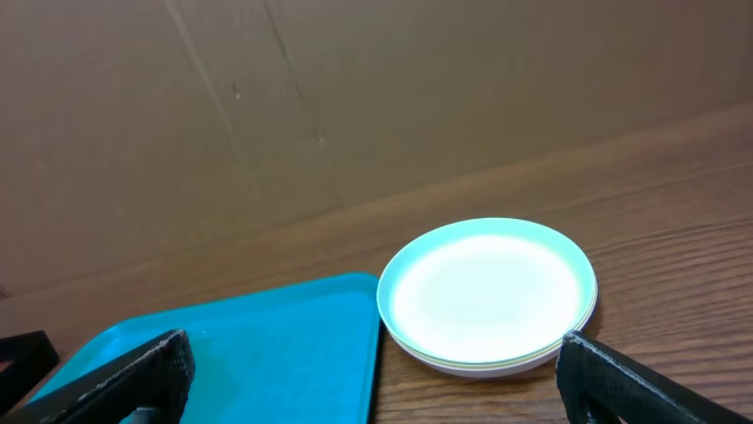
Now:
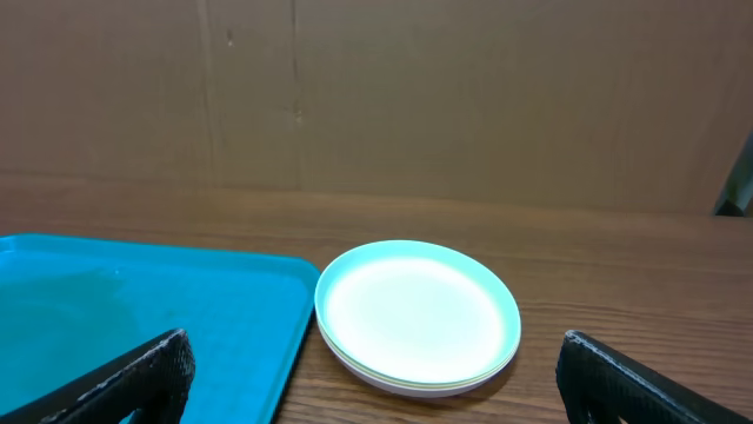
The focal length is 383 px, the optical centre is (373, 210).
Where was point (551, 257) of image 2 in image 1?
[613, 192]
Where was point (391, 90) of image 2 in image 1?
[395, 83]
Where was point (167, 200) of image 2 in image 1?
[230, 255]
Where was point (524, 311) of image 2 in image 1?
[597, 258]
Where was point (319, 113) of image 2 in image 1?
[337, 129]
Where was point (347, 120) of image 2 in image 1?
[365, 127]
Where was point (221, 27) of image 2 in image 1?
[225, 84]
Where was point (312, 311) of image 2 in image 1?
[380, 319]
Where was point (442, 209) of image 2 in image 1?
[485, 179]
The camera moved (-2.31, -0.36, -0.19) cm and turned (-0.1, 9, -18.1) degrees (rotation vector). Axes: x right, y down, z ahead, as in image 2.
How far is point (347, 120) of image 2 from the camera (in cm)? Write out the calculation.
Match in image 1: (365, 127)
Lens distortion: small
Without the rotation = (365, 127) rotated by (0.1, -9, 18.1) degrees = (332, 118)
Parallax in x = 332 − 347 = -15 px
Pixels from centre = 332 − 373 = -41 px
Depth = (focal length × move right − pixels from centre × move ahead) / parallax = (383 × (-2.31) − (-41) × (-0.19)) / (-15) = (-884.73 − 7.79) / (-15) = -892.52 / (-15) = 59.5 cm
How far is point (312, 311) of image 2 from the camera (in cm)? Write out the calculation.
Match in image 1: (380, 319)
Lens distortion: small
Without the rotation = (380, 319) rotated by (0.1, -9, 18.1) degrees = (286, 307)
Parallax in x = 286 − 312 = -26 px
Pixels from centre = 286 − 373 = -87 px
Depth = (focal length × move right − pixels from centre × move ahead) / parallax = (383 × (-2.31) − (-87) × (-0.19)) / (-26) = (-884.73 − 16.53) / (-26) = -901.26 / (-26) = 34.7 cm
